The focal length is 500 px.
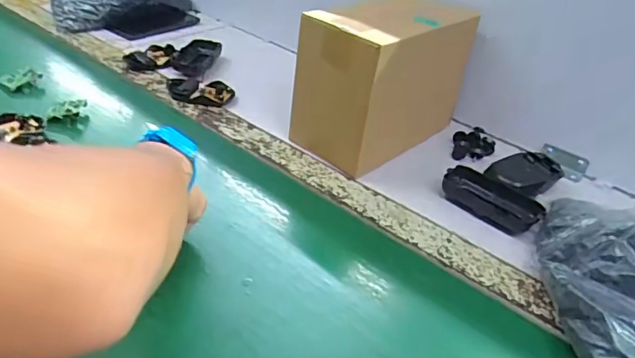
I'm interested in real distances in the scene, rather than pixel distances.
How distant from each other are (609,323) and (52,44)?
873 millimetres

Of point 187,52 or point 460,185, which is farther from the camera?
point 187,52

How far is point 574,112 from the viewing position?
1043mm

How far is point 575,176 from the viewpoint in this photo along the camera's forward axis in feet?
2.144

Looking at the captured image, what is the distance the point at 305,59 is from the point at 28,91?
1.365 feet

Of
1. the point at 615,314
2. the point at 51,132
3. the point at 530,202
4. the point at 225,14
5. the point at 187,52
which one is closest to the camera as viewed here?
the point at 615,314

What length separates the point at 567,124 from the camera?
3.550ft

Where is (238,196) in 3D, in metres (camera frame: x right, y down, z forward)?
(-0.085, 0.019, 0.539)

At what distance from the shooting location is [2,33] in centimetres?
84.2

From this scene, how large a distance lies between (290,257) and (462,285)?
6.42 inches

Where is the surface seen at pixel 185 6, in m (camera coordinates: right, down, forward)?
(-0.271, -0.353, 1.024)

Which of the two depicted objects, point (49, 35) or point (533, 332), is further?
point (49, 35)

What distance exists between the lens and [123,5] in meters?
0.918

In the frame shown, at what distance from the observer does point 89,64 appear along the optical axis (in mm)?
781

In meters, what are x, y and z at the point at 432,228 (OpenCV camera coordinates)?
(0.121, 0.052, 0.527)

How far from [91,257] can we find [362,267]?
0.315 m

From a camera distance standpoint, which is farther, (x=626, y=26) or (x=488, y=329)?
(x=626, y=26)

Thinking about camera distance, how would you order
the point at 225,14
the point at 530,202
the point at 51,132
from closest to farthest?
the point at 530,202, the point at 51,132, the point at 225,14

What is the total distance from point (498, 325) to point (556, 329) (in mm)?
52

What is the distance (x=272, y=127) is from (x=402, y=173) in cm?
23.0

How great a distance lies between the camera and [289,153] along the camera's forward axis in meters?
0.620

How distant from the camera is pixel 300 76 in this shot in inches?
23.01

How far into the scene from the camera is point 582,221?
1.578 feet
